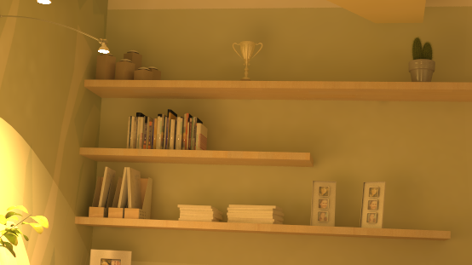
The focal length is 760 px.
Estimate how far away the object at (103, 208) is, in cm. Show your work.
Edge pixels: (112, 178), (99, 217)
Actual span ≈ 23.9 cm
Span in the image = sqrt((112 - 99)^2 + (217 - 178)^2) = 41 px
Distance = focal length * actual span / span in the image = 760 * 23.9 / 41 = 443.0 cm
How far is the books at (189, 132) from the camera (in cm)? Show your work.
Edge pixels: (190, 114), (188, 149)
Actual span ≈ 20.4 cm
Span in the image = sqrt((190 - 188)^2 + (149 - 114)^2) = 35 px
Distance = focal length * actual span / span in the image = 760 * 20.4 / 35 = 443.0 cm
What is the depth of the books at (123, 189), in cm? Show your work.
Edge pixels: (128, 167), (121, 208)
Actual span ≈ 24.4 cm
Span in the image = sqrt((128 - 121)^2 + (208 - 167)^2) = 42 px
Distance = focal length * actual span / span in the image = 760 * 24.4 / 42 = 441.5 cm
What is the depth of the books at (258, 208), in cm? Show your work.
Edge pixels: (227, 207), (280, 208)
Actual span ≈ 30.3 cm
Span in the image = sqrt((280 - 227)^2 + (208 - 207)^2) = 53 px
Distance = focal length * actual span / span in the image = 760 * 30.3 / 53 = 434.5 cm
